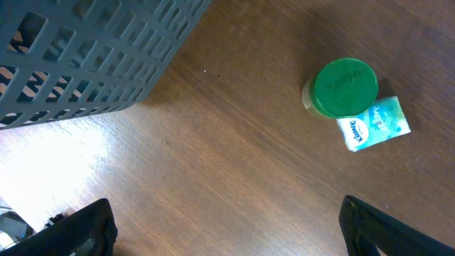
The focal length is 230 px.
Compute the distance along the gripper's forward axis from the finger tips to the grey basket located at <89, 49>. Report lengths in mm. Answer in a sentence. Along the gripper's pointing direction, the grey basket located at <89, 49> lies ahead of the fingertips by 126 mm.
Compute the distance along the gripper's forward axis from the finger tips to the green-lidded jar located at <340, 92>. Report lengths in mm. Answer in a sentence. Along the gripper's pointing direction, the green-lidded jar located at <340, 92> lies ahead of the fingertips by 174 mm.
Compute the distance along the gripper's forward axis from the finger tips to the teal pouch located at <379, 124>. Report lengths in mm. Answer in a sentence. Along the gripper's pointing direction, the teal pouch located at <379, 124> lies ahead of the fingertips by 199 mm.
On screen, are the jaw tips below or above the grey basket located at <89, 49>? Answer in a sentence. In the image, the jaw tips are below the grey basket located at <89, 49>.
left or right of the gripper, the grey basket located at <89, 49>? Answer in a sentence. The side of the gripper that the grey basket located at <89, 49> is on is the left.
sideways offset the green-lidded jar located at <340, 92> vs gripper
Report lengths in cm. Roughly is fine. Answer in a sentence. To line the gripper up with the green-lidded jar located at <340, 92>, it needs to move 12 cm right.
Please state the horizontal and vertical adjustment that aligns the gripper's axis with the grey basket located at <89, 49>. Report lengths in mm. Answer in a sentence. In the gripper's own frame, pointing the fingers straight at the grey basket located at <89, 49> calls for a shift of 114 mm left and 48 mm up.
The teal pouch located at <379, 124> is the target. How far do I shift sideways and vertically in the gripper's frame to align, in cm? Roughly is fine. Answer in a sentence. To line the gripper up with the teal pouch located at <379, 124> in its own frame, it should move 20 cm right and 5 cm down.
